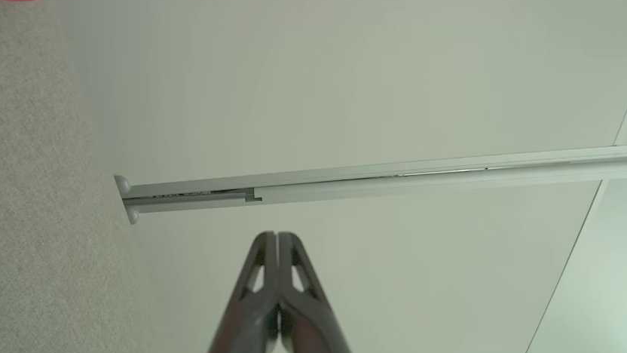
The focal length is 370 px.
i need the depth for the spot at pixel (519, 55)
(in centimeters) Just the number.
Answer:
71
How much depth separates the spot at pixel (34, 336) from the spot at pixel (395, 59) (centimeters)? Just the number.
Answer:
50
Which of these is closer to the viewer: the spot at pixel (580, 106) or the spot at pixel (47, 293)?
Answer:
spot at pixel (47, 293)
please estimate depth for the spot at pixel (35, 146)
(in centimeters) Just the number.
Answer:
24
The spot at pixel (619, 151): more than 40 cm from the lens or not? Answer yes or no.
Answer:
Yes.
